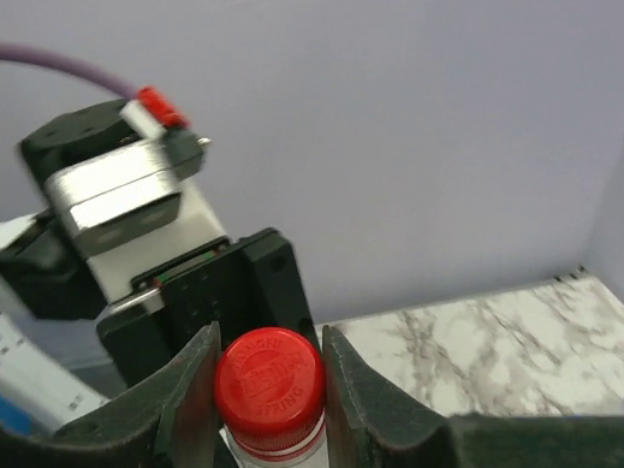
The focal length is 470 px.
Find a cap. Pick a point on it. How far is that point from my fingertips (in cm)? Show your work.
Where the fingertips would meet: pixel (276, 337), depth ~ 14.9 cm
Cap: pixel (271, 380), depth ~ 12.3 cm
Forward = object depth - fingertip depth = 12.3 - 14.9 = -2.6 cm
Right of the fingertips ~ 0.0 cm
Down from the fingertips ~ 0.8 cm
Distance = sqrt(forward**2 + right**2 + down**2) = sqrt((-2.6)**2 + 0.0**2 + 0.8**2) = 2.7 cm
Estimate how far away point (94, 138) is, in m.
0.224
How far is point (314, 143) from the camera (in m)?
0.652
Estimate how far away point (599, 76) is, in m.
0.654
